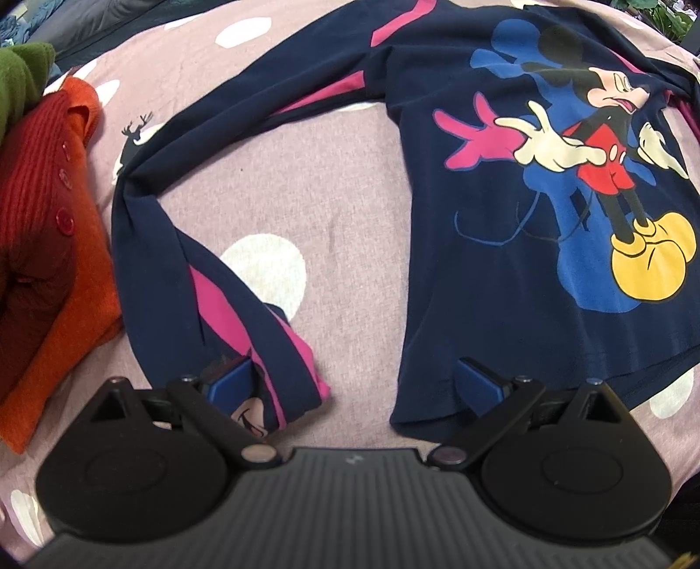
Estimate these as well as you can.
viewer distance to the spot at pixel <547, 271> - 181 mm.
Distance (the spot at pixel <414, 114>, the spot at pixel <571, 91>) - 180 mm.
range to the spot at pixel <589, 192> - 194 mm.
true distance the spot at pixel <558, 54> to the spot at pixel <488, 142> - 198 mm.
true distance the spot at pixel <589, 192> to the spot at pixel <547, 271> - 87 mm.
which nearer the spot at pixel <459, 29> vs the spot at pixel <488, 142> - The spot at pixel <488, 142>.
